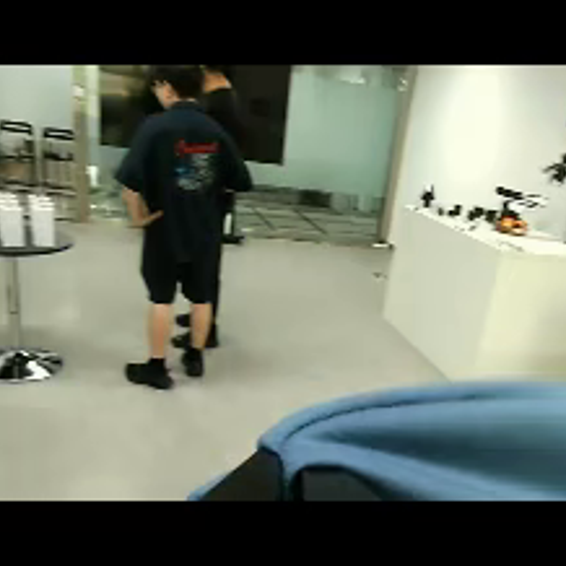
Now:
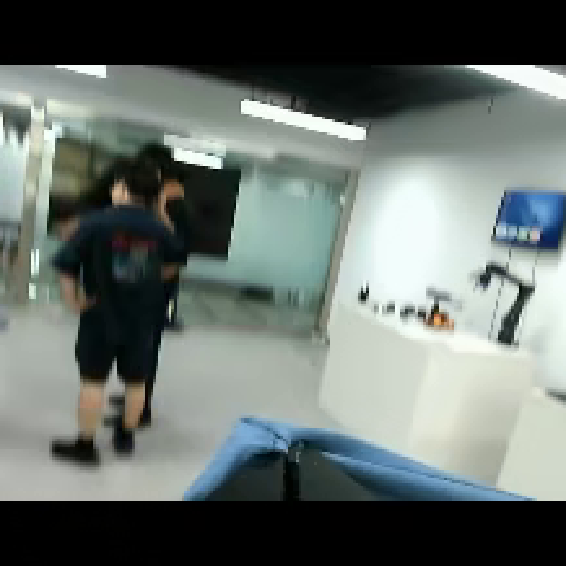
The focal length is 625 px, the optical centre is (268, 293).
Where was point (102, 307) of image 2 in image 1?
[163, 221]
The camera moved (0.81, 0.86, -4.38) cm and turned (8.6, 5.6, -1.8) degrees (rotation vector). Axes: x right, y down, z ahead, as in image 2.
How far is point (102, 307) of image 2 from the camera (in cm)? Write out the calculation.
Match in image 1: (163, 221)
Lens distortion: small
With the camera's turn undone = (163, 221) rotated by (-8.6, -5.6, 1.8) degrees = (101, 310)
Disparity in y = 310 - 307 = 3 px, too small to triangulate
Depth by eye: about 197.7 cm
